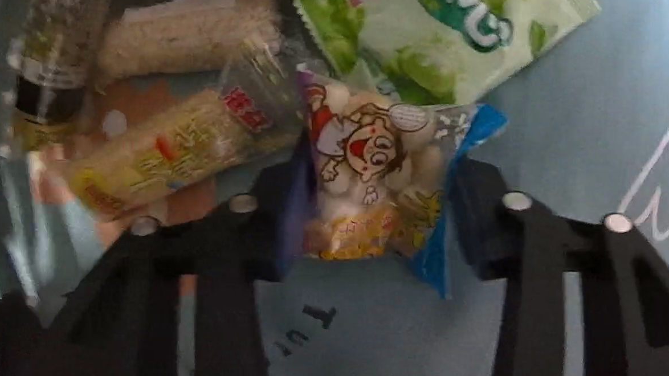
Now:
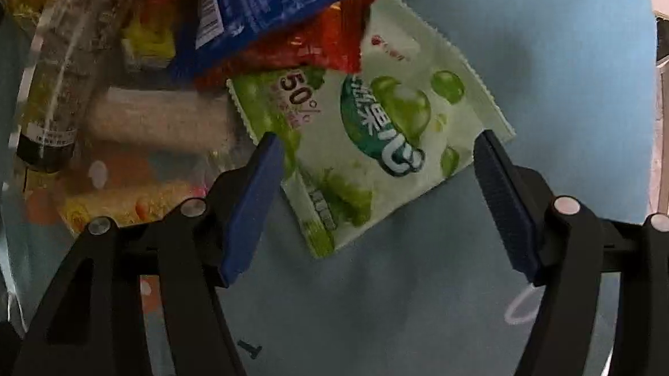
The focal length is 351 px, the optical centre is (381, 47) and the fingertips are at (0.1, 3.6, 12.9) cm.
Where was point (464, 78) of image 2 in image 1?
out of view
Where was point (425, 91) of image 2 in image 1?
out of view
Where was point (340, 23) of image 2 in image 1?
out of view
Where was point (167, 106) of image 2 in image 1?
[197, 9]
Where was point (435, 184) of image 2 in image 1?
[524, 64]
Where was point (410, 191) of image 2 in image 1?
[498, 72]
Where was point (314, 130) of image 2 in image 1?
[379, 6]
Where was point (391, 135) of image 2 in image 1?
[473, 3]
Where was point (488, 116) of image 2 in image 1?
out of view
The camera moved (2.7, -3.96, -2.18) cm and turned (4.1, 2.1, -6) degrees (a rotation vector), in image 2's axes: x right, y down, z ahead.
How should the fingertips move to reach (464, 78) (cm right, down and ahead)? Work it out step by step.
Match in image 1: out of view, so can't triangulate
Depth by eye ≈ 15.0 cm
Right of the camera = (x − centre x) × depth ÷ focal length = (464 − 381) × 15.0 ÷ 351 = 3.5 cm
Down from the camera = (y − centre y) × depth ÷ focal length = (78 − 47) × 15.0 ÷ 351 = 1.3 cm
From the fingertips = (right, down, depth) − fingertips = (3.5, 1.3, 15.0) − (0.1, 3.6, 12.9) = (3.4, -2.3, 2.1) cm
Would the fingertips close on that exact spot? no
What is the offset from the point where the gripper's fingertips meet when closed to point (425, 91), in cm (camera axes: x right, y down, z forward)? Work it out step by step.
Match in image 1: out of view, so can't triangulate
Depth by eye ≈ 14.7 cm
Right of the camera = (x − centre x) × depth ÷ focal length = (425 − 381) × 14.7 ÷ 351 = 1.8 cm
Down from the camera = (y − centre y) × depth ÷ focal length = (91 − 47) × 14.7 ÷ 351 = 1.8 cm
From the fingertips = (right, down, depth) − fingertips = (1.8, 1.8, 14.7) − (0.1, 3.6, 12.9) = (1.7, -1.8, 1.8) cm
Would the fingertips close on that exact spot? no
